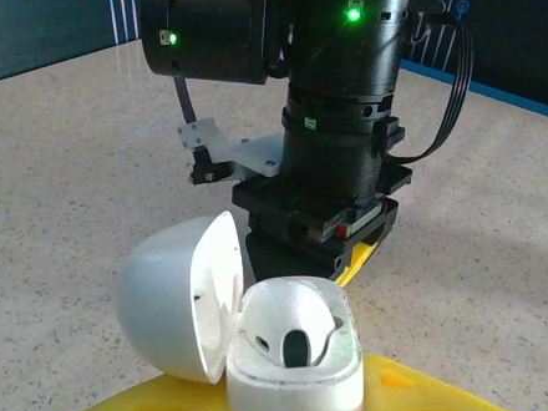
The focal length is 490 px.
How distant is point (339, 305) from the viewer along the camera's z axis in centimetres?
8.2

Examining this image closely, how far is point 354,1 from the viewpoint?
0.699ft

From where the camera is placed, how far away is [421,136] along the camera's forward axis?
545mm

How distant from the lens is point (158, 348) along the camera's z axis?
0.070 meters

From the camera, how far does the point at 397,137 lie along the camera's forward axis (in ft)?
0.832

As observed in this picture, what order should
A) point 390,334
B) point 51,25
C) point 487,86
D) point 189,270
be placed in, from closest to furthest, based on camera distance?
point 189,270
point 390,334
point 51,25
point 487,86

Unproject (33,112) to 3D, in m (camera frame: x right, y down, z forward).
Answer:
(-0.255, -0.098, 0.519)

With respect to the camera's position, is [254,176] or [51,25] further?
[51,25]

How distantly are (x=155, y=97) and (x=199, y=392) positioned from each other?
0.533m

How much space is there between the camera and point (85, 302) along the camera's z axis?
12.78 inches

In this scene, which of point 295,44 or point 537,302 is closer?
point 295,44

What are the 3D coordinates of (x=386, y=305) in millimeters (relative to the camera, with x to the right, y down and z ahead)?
(80, 71, 340)

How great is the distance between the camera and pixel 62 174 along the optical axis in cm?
43.5

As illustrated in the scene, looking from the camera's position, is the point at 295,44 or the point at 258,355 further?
the point at 295,44

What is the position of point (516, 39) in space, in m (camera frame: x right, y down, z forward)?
(0.334, -0.229, 0.653)

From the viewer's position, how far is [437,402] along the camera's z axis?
0.227 feet

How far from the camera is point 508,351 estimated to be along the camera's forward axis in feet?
1.033

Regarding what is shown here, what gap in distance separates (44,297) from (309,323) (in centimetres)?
30.2

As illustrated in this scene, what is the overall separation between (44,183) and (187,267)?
1.314ft

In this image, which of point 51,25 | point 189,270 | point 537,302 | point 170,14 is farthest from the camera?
point 51,25

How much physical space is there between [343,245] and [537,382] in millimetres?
164

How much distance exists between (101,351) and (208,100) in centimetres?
35.1

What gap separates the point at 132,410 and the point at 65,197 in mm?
377
